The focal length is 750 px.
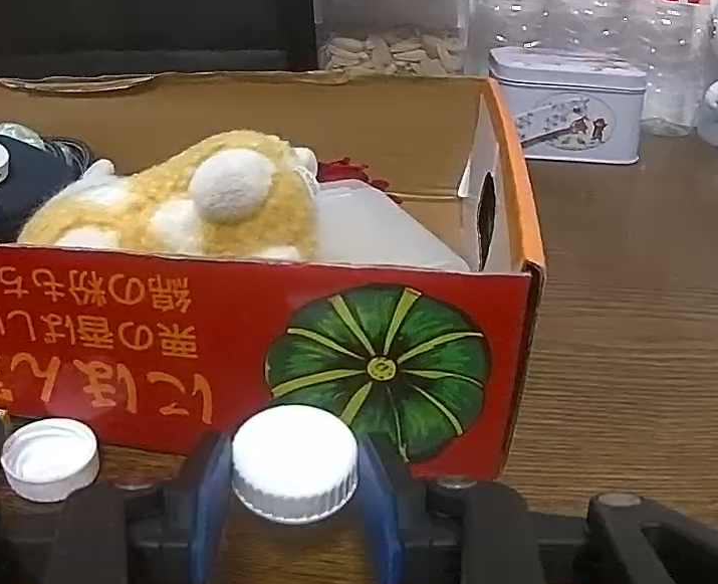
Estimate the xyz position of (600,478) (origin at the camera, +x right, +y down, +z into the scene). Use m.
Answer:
(0.075, 0.057, 0.218)

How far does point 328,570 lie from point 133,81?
306mm

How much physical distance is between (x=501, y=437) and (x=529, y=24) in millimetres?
415

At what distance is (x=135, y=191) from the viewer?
0.219 meters

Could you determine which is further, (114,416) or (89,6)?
(89,6)

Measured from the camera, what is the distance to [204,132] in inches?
15.95

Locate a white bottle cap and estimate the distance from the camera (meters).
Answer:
(294, 475), 0.143 meters

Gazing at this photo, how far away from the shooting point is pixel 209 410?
0.690 ft

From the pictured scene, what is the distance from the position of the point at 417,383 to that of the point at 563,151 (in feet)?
1.098

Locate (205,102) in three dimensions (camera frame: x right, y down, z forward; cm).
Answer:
(-8.4, -10.4, 39.7)

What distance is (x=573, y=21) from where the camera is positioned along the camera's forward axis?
0.525 metres

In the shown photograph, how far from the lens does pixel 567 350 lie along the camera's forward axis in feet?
0.926

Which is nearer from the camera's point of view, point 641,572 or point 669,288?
point 641,572

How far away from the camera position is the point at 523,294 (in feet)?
0.596

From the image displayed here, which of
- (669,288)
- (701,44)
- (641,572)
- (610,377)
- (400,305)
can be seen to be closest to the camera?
(641,572)

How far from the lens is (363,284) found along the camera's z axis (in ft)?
0.603

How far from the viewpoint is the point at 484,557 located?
0.081 metres

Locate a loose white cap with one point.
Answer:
(50, 458)

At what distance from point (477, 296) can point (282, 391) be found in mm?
60

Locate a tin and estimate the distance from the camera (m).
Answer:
[567,99], 0.468 m
